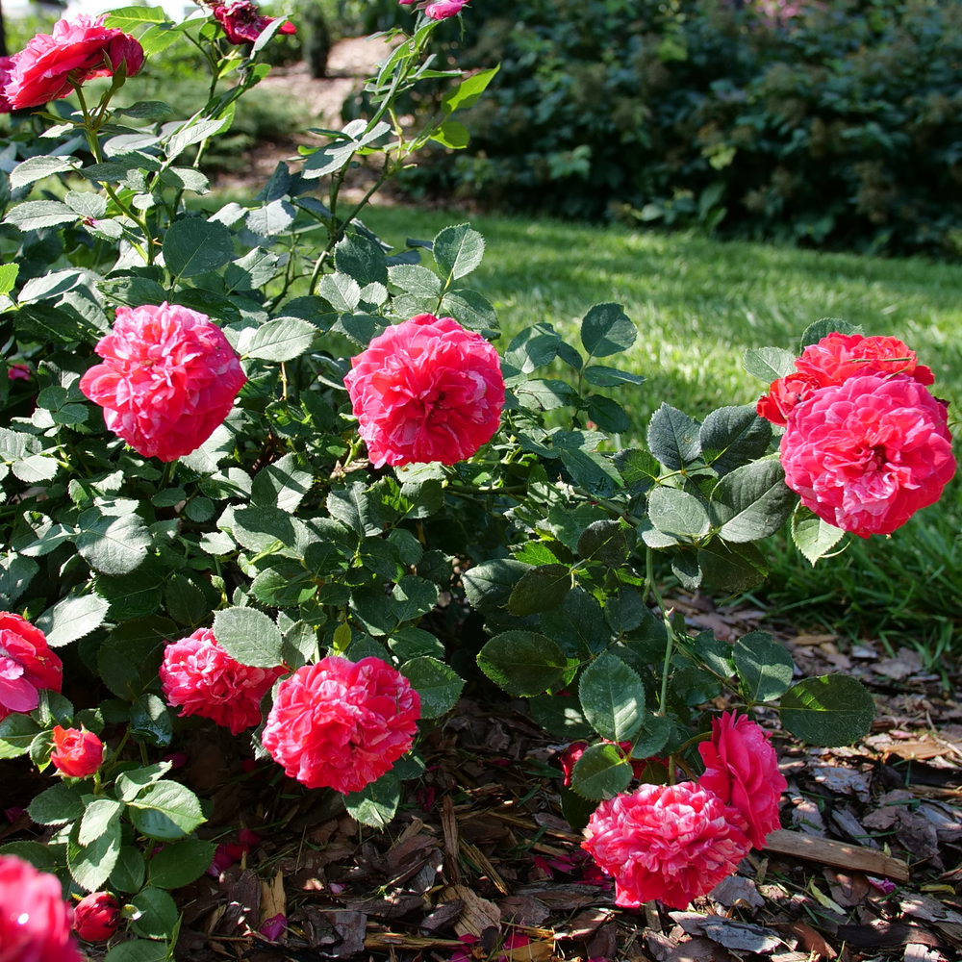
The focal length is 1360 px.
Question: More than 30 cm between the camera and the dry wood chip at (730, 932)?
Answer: yep

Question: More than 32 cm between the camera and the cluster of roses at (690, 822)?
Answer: yep

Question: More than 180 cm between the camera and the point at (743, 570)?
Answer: nope

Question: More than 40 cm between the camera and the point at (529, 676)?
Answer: yep

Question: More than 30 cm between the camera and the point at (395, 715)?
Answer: yep

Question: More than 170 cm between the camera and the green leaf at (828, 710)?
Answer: nope

